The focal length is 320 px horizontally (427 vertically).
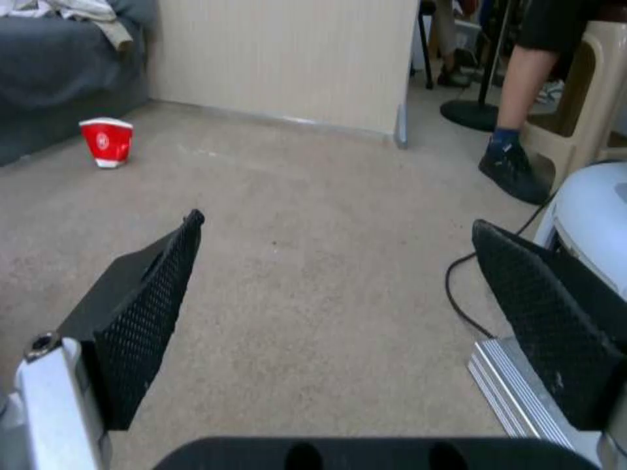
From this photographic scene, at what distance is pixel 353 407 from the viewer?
1.551ft

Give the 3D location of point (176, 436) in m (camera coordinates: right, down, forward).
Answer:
(-0.187, 0.200, 0.423)

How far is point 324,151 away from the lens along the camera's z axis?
4.026 ft

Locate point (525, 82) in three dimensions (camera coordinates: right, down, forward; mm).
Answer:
(654, -362, 999)

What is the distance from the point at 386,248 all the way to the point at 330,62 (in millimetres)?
821

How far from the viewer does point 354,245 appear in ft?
2.570

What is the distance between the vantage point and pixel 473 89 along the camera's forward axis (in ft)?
7.744

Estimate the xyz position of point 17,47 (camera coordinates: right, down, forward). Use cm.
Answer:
(-84.3, -39.8, 88.9)

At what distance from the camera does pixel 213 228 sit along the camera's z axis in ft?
2.604

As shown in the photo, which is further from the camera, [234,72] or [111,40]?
[234,72]

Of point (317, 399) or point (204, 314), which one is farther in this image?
point (204, 314)

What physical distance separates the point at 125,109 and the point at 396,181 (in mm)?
1141

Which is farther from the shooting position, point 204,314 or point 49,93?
point 49,93

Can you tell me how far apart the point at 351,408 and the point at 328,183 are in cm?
64.3

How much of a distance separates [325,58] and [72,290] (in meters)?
1.110

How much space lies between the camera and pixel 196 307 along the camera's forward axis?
59.3 centimetres

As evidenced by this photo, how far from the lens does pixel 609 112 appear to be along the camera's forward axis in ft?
3.019

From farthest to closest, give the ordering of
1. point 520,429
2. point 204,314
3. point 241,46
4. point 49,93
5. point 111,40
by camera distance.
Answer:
point 241,46
point 111,40
point 49,93
point 204,314
point 520,429

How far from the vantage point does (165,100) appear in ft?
4.949

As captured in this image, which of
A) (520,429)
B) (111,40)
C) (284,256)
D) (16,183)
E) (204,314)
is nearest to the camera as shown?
(520,429)

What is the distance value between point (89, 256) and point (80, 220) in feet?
0.473

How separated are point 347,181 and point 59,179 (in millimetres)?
854

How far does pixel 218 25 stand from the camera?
1.358m
